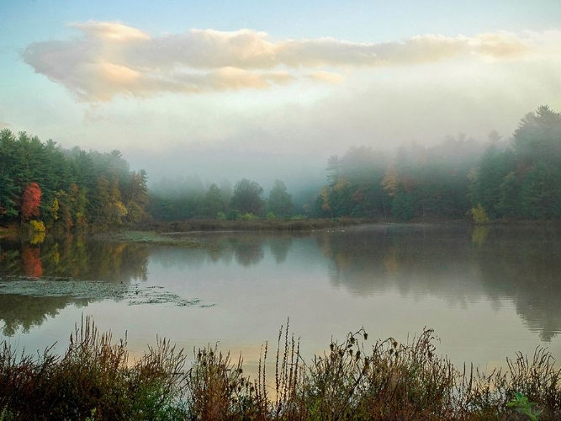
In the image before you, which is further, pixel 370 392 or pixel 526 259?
pixel 526 259

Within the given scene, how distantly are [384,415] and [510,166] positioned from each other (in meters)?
65.9

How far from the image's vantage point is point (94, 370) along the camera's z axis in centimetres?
628

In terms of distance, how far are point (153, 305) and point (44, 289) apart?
477 cm

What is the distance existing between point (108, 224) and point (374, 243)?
4350 cm

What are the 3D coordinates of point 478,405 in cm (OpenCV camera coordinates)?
(216, 213, 645)

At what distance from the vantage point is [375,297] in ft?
54.3

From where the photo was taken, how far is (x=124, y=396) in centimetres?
585

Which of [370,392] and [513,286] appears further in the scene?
[513,286]

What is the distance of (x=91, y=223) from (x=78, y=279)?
2023 inches

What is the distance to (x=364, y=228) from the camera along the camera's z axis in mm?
62242

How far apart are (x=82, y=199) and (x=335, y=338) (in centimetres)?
6196

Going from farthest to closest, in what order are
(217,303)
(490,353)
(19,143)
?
(19,143) → (217,303) → (490,353)

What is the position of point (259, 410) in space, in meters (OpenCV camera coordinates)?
(-0.19, 1.79, 5.28)

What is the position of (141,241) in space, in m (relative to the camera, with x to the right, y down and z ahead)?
(-10.04, 2.22, 42.53)

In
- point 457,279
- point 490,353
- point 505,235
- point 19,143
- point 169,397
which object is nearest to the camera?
point 169,397

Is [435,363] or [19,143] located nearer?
[435,363]

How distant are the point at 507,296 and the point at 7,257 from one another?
23.6m

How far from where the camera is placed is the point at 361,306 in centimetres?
1521

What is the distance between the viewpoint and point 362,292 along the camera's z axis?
17.5m

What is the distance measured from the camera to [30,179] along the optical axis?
190 ft

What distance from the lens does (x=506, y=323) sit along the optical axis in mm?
12914

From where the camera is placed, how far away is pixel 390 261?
26093 millimetres
